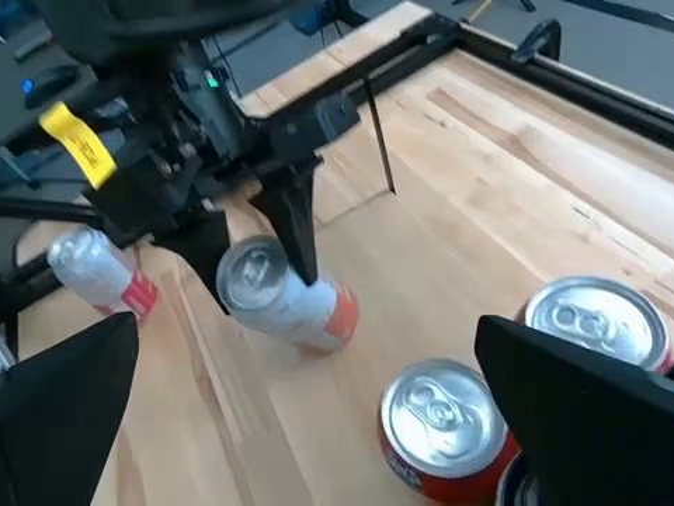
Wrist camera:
Prompt: If you push the plain silver-topped can seen at (93, 269) sideways from its left side, as seen from the camera, does it move toward the gripper or away from the gripper? Format: JSON
Response: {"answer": "toward the gripper"}

Prompt: To widen the gap between the placed can seen at (302, 314) and the plain silver-topped can seen at (93, 269) by nudging only the plain silver-topped can seen at (93, 269), which side of the plain silver-topped can seen at (93, 269) do you touch, right or left, in the camera's view? Format: JSON
Response: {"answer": "right"}

Prompt: Does `assert z(the plain silver-topped can seen at (93, 269)) >= z(the placed can seen at (302, 314))` pass, with z the distance along the camera's optical axis? Format: JSON
Response: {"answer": "yes"}

Prompt: If an editor dragged the two together until they overlapped, respecting occlusion by depth, which of the plain silver-topped can seen at (93, 269) or the placed can seen at (302, 314) would get covered? Format: JSON
Response: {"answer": "the plain silver-topped can"}

